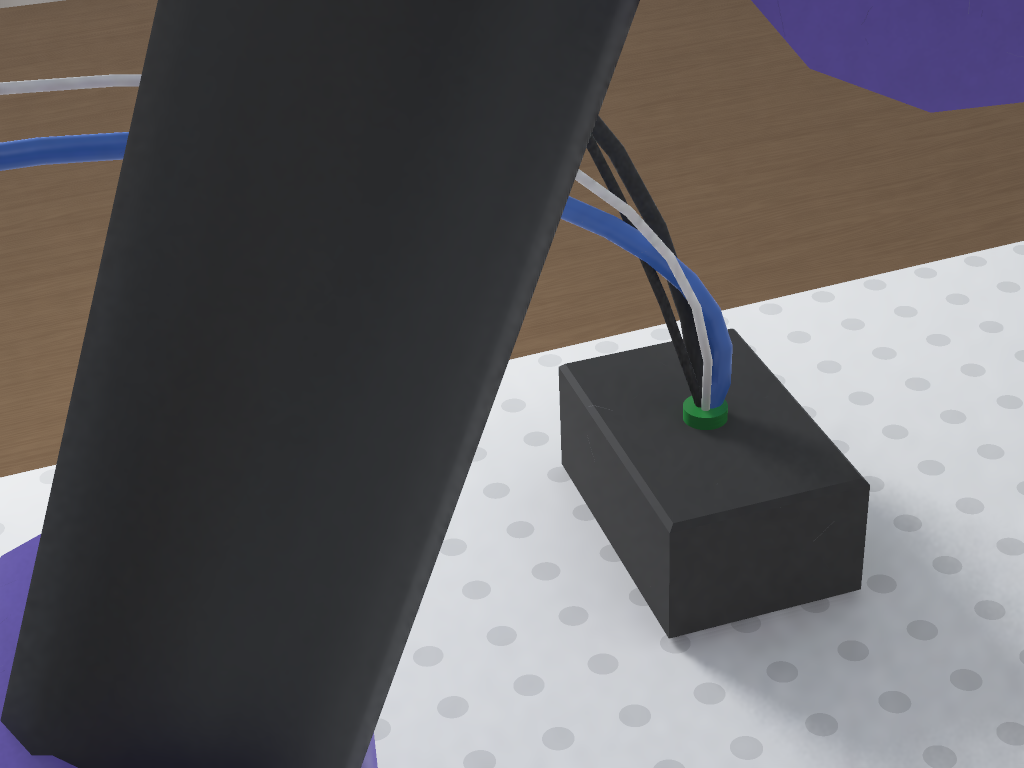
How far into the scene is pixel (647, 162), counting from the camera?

232.5 centimeters.

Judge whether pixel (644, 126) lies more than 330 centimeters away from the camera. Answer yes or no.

No.

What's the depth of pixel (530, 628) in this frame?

56.6 centimeters.

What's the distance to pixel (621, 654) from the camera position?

55.3 centimeters.

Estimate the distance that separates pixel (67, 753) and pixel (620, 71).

239.7 centimeters.

